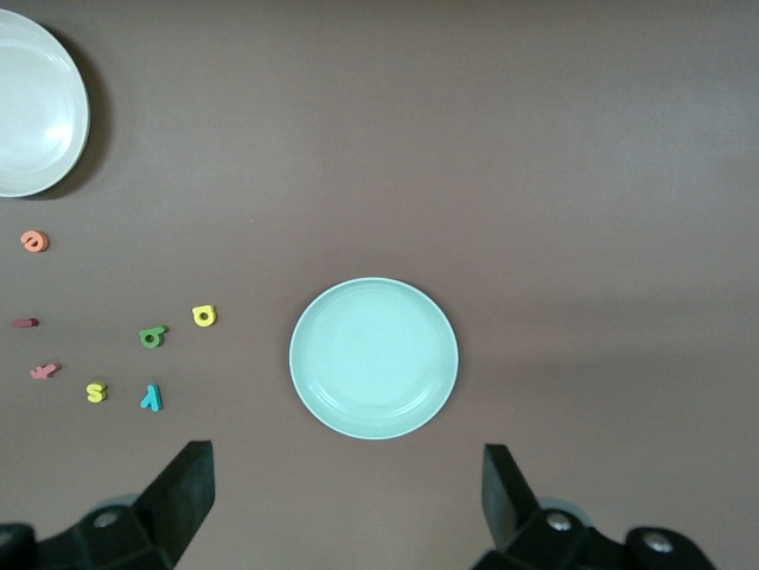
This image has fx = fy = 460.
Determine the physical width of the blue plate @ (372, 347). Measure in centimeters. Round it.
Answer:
20 centimeters
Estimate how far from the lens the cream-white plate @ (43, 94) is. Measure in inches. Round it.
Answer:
20 inches
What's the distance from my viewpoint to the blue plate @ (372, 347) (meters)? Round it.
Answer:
0.56 meters
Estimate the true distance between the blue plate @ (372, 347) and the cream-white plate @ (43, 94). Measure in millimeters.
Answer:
476 millimeters
